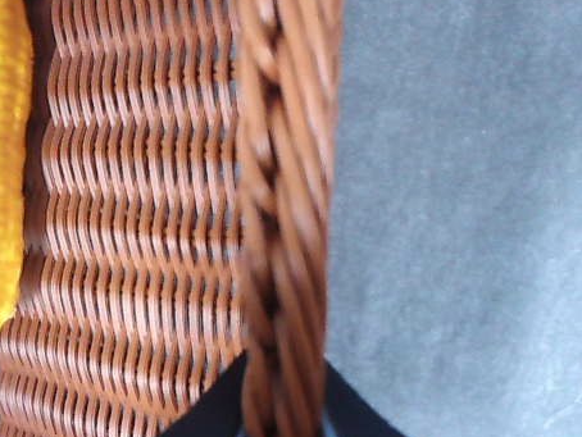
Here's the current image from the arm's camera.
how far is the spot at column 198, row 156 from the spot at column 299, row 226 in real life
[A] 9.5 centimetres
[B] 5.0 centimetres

[A] 9.5 centimetres

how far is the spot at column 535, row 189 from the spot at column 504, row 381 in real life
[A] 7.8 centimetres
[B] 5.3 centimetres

[A] 7.8 centimetres

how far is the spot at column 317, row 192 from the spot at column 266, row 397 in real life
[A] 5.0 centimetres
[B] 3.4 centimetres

[B] 3.4 centimetres

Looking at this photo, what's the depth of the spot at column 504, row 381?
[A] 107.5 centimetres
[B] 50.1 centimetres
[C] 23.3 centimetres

[C] 23.3 centimetres

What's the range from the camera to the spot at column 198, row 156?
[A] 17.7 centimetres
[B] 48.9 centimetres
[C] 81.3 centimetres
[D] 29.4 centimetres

[A] 17.7 centimetres

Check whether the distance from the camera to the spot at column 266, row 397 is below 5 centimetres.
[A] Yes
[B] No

[B] No

